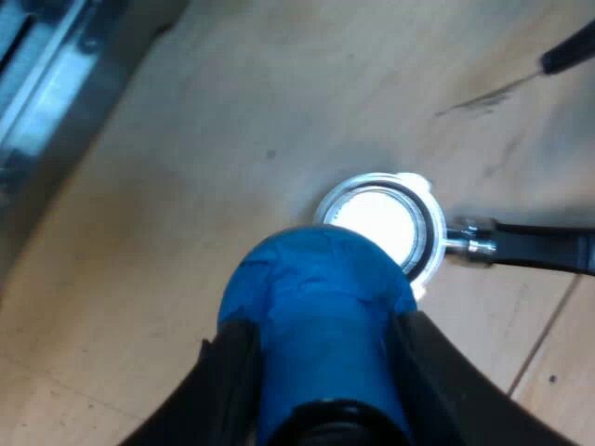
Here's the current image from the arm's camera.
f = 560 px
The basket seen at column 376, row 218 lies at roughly 0.265m from the camera.
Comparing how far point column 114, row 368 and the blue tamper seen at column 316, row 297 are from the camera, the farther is point column 114, row 368.
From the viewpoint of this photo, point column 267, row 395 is 0.092m away.
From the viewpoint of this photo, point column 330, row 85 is 0.287m away.
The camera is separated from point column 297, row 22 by 0.284m.
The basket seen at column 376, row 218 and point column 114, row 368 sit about 0.148m from each other.
